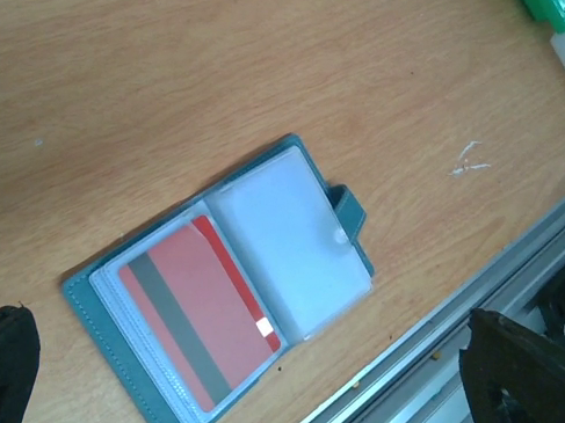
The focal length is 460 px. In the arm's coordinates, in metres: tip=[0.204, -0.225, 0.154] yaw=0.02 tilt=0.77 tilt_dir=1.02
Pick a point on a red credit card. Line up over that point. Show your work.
Red credit card: pixel (196, 301)
Spot straight below the gripper: (117, 288)
Offset right in the image ≈ 0.040 m
Offset up in the image ≈ -0.008 m
Image right, in the arm's axes = (cos(yaw), sin(yaw)) = (cos(0.02), sin(0.02)) = (1.000, 0.020)
Image up, in the arm's axes = (-sin(yaw), cos(yaw)) = (-0.020, 1.000)
Move = offset right × image right + offset up × image up = 0.040 × (1.000, 0.020) + (-0.008) × (-0.020, 1.000) = (0.040, -0.007) m
New position = tip + move = (0.204, -0.225) + (0.040, -0.007) = (0.244, -0.232) m
Length of the move = √(0.040² + (-0.007)²) = 0.041 m
Lined up already (within 0.02 m)? 0.041 ≥ 0.02, so no
